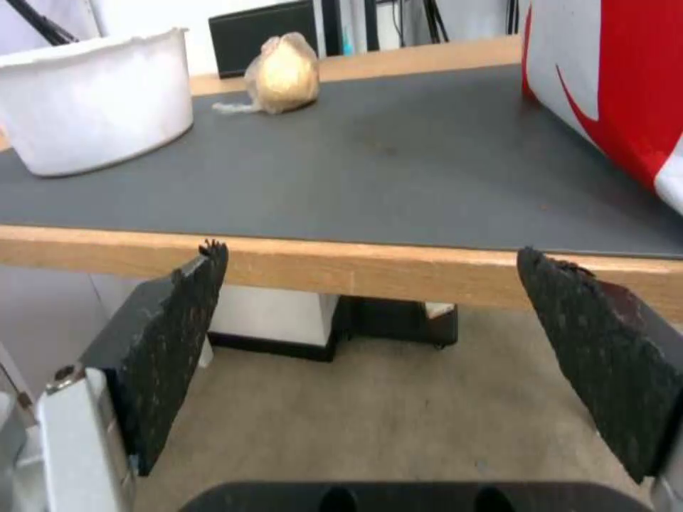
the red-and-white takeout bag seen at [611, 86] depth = 19 cm
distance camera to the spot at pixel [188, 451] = 109 cm
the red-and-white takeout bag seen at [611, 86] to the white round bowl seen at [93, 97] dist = 43 cm
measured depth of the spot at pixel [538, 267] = 11 cm
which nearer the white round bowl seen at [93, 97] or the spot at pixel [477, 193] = the spot at pixel [477, 193]
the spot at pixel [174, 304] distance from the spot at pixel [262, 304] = 119 cm
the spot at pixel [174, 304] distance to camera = 9 cm
